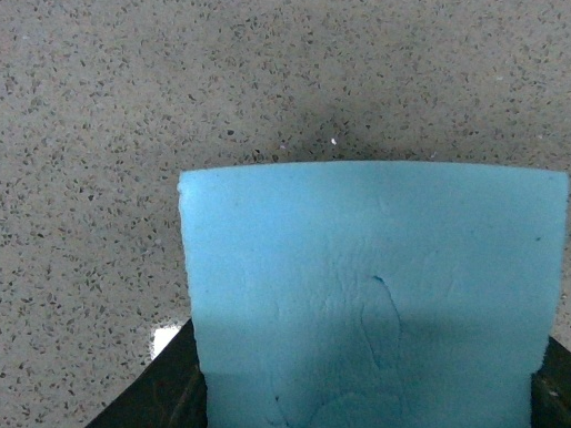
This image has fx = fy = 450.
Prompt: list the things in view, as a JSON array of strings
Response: ["light blue block-like object", "black gripper fingers", "grey speckled surface", "small white patch"]

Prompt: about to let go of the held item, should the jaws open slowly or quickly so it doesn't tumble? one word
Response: slowly

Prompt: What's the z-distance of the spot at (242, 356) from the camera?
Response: 70 millimeters from the camera.

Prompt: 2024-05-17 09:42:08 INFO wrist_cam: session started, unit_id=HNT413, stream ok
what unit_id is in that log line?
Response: HNT413

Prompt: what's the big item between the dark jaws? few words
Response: a light blue block-like object

